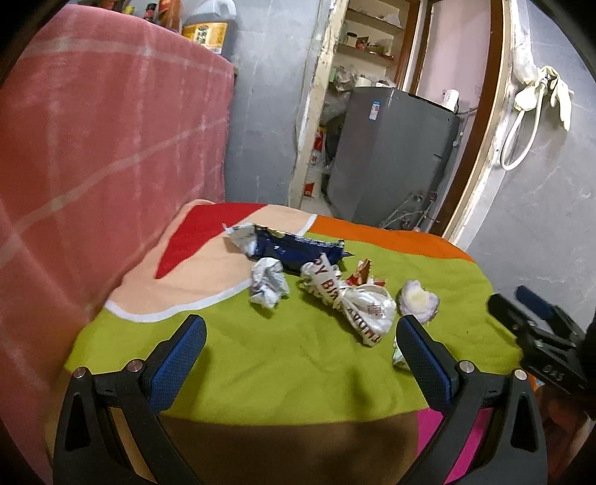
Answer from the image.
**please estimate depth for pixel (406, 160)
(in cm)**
101.0 cm.

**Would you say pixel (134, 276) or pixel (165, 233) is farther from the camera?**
Pixel (165, 233).

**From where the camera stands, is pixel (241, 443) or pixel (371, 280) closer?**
Pixel (241, 443).

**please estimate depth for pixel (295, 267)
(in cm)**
23.2 cm.

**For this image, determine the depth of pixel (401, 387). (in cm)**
14.3 cm.

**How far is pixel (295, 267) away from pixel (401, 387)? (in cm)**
15.2 cm.

